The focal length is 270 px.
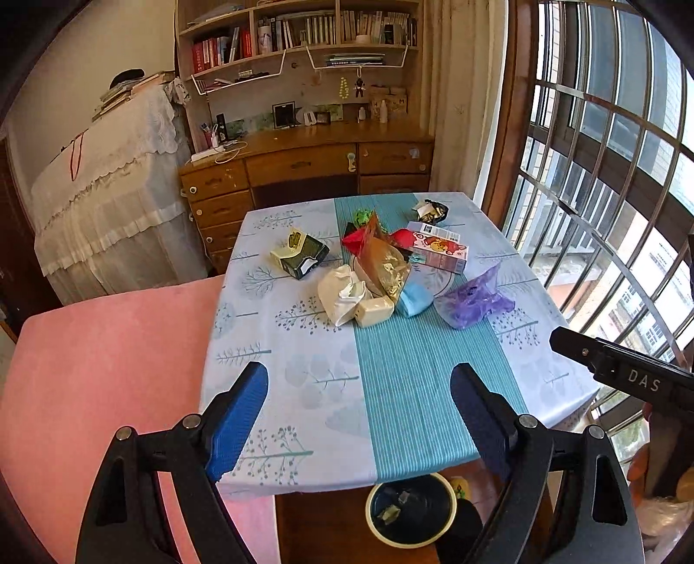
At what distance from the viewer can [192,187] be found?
3.398 ft

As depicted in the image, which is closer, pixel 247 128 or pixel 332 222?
pixel 332 222

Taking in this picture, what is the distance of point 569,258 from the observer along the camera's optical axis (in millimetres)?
1460

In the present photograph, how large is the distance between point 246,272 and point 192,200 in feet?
3.015

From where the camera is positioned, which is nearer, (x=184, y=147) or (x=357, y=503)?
(x=357, y=503)

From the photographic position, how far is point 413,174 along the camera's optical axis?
1165mm

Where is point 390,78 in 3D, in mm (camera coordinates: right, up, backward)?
(186, 1279, -1153)

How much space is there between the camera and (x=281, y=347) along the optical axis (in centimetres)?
41.5

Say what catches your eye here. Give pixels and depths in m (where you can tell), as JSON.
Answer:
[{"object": "cloth-covered cabinet", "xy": [109, 195]}, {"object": "gold foil bag", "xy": [384, 264], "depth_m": 0.424}, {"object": "purple plastic bag", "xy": [473, 299], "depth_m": 0.405}, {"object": "round bin", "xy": [410, 514], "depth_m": 0.680}, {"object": "pink carton", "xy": [438, 251], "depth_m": 0.505}, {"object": "blue pouch", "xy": [414, 297], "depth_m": 0.456}]

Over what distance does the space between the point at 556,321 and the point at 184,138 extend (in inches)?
69.13

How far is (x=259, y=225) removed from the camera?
66.5cm

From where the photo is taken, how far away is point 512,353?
0.390m

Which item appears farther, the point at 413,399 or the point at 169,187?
the point at 169,187

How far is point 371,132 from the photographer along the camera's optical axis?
1111 mm

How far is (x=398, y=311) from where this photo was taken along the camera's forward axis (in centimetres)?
45.8

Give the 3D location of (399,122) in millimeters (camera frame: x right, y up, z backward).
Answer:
(234, 1005, -1271)

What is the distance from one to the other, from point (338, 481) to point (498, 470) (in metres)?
0.284

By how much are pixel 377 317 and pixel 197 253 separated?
137.6cm
